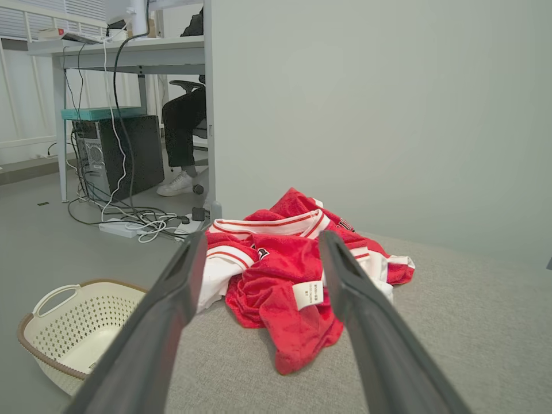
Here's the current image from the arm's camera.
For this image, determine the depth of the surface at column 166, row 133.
57.7 inches
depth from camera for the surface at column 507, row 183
25.1 inches
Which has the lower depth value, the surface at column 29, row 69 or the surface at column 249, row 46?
The surface at column 249, row 46
